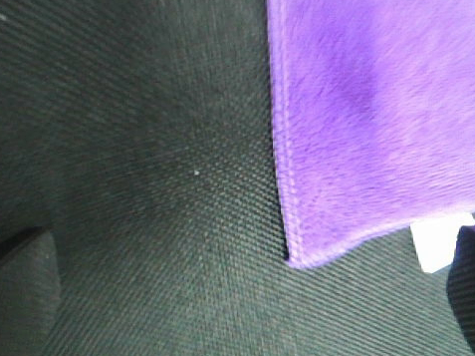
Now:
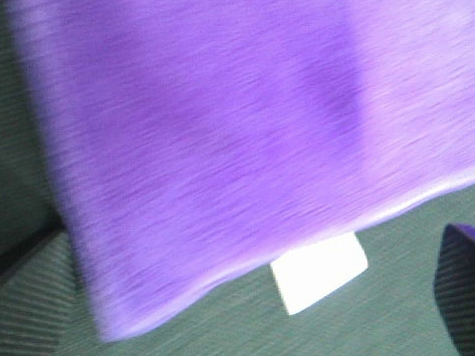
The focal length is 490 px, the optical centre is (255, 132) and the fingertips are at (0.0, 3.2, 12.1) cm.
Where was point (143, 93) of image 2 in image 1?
[338, 72]
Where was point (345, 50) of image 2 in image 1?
out of view
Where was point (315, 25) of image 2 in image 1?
[465, 27]
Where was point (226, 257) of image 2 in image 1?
[379, 215]
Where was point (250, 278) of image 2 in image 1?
[396, 237]
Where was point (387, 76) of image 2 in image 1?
out of view
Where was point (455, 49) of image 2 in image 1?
out of view
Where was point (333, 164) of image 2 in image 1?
[467, 147]
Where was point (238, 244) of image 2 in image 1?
[389, 205]
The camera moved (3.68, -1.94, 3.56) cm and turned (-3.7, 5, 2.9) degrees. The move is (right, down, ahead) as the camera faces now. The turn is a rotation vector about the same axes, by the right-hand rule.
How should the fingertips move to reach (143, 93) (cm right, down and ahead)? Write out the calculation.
Match in image 1: (338, 72)
Lens distortion: small
Without the rotation = (338, 72) rotated by (3.7, -5, -2.9) degrees = (291, 37)
Disparity in x = 291 - 143 = 148 px
Pixels from centre = 291 - 255 = 36 px
Depth = (focal length * move right - pixels from centre * move ahead) / disparity = (490 * 3.68 - 36 * 3.56) / 148 = (1803.2 - 128.16) / 148 = 1675.04 / 148 = 11.3 cm
Right of the camera = (x - centre x) * depth / focal length = (143 - 255) * 11.3 / 490 = -2.6 cm
Down from the camera = (y - centre y) * depth / focal length = (93 - 132) * 11.3 / 490 = -0.9 cm
Offset = (right, down, depth) - fingertips = (-2.6, -0.9, 11.3) - (0.0, 3.2, 12.1) = (-2.6, -4.1, -0.8) cm
Between the fingers? no
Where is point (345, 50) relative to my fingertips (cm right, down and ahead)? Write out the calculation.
Match in image 1: out of view, so can't triangulate
Depth ~ 13.8 cm
Right of the camera = (x - centre x) * depth / focal length = (345 - 255) * 13.8 / 490 = 2.5 cm
Down from the camera = (y - centre y) * depth / focal length = (50 - 132) * 13.8 / 490 = -2.3 cm
Offset = (right, down, depth) - fingertips = (2.5, -2.3, 13.8) - (0.0, 3.2, 12.1) = (2.5, -5.5, 1.7) cm
Between the fingers? no
